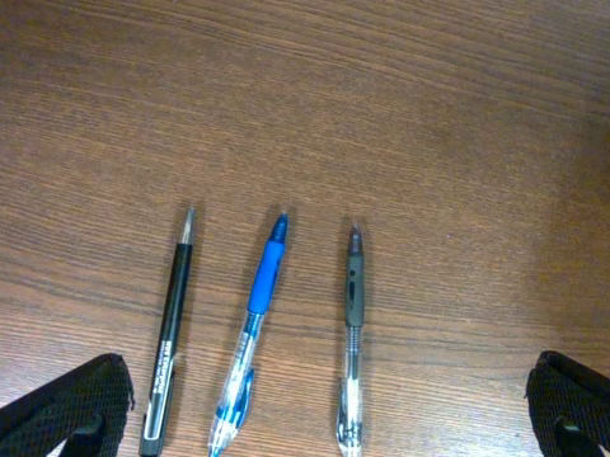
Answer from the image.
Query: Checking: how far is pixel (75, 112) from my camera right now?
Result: 9 inches
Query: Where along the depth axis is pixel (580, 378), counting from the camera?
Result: 3 inches
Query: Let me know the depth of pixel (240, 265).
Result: 9 inches
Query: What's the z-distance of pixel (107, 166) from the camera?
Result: 9 inches
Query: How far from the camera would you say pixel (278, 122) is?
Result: 10 inches
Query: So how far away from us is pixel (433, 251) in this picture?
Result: 10 inches
